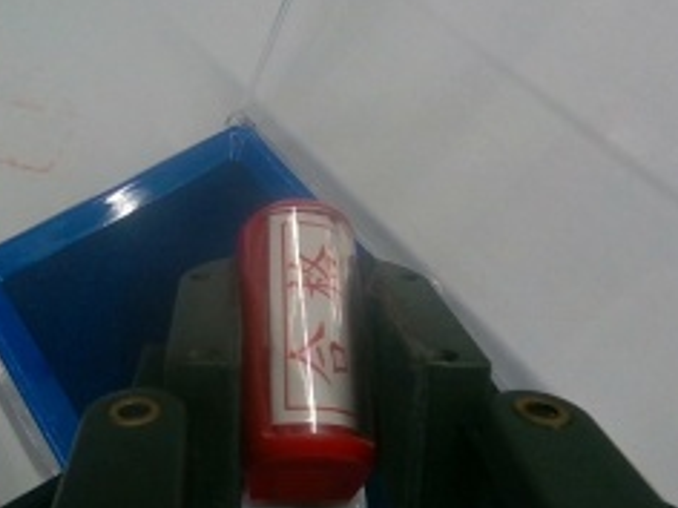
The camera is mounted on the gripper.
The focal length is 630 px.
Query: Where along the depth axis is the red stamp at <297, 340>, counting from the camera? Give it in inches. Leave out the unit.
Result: 3.5
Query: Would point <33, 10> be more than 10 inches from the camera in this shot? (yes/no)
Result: no
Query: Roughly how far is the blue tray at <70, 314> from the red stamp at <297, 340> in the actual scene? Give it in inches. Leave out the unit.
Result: 2.7
